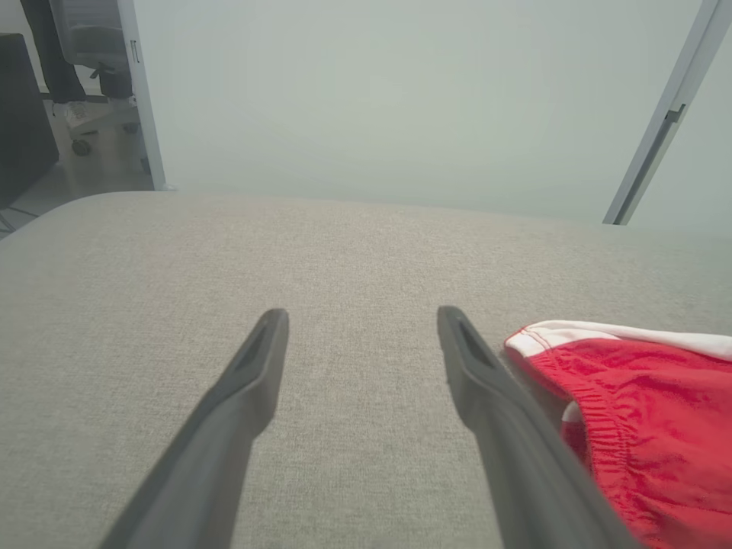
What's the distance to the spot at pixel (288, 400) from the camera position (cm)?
The spot at pixel (288, 400) appears at a camera distance of 21.6 cm.
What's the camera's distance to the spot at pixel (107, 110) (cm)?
The z-distance from the camera to the spot at pixel (107, 110) is 191.1 cm.
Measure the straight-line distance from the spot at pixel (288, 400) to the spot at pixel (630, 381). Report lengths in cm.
The distance separating the spot at pixel (288, 400) and the spot at pixel (630, 381) is roughly 19.7 cm.
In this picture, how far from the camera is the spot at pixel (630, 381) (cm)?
Relative to the camera, the spot at pixel (630, 381) sits at a depth of 20.6 cm.
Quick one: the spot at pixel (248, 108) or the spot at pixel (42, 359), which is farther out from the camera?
Looking at the spot at pixel (42, 359) and the spot at pixel (248, 108), the one further back is the spot at pixel (248, 108).
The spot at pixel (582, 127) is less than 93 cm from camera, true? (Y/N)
Y
